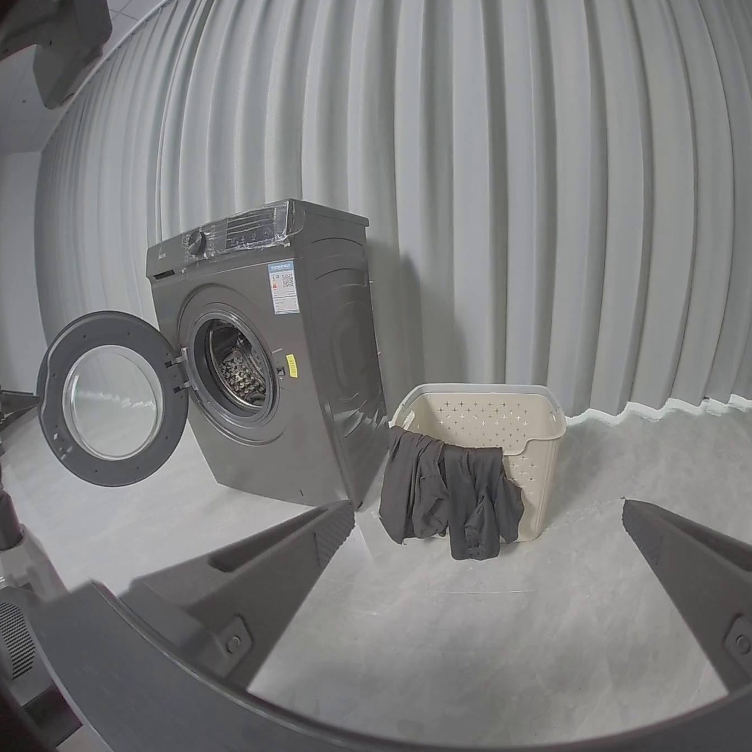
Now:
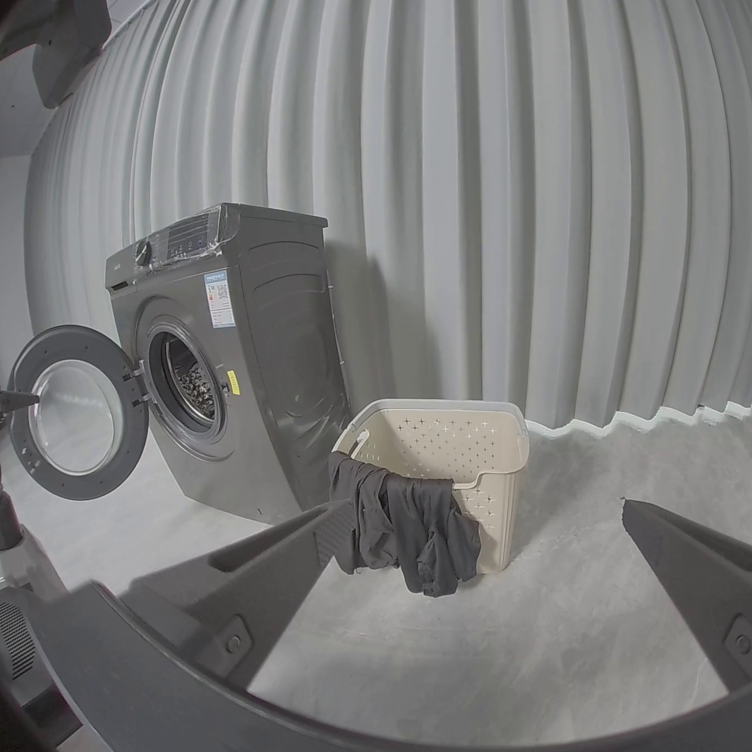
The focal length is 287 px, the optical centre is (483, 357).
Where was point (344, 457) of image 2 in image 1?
[403, 430]
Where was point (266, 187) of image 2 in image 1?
[301, 187]
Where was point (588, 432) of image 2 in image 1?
[602, 420]
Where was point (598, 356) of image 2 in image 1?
[612, 350]
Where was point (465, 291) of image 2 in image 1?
[493, 288]
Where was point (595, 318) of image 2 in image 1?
[610, 314]
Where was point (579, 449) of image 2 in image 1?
[596, 435]
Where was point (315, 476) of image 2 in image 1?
[353, 462]
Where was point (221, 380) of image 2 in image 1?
[277, 364]
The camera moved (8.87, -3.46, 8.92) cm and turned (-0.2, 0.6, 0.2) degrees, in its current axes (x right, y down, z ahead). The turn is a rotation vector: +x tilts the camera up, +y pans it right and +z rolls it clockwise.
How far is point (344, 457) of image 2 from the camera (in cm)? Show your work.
In image 1: (403, 430)
Lens distortion: too large to triangulate
Depth by eye ~ 48.8 cm
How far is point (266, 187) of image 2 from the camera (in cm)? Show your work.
In image 1: (301, 187)
Lens distortion: too large to triangulate
Depth by eye ~ 87.3 cm
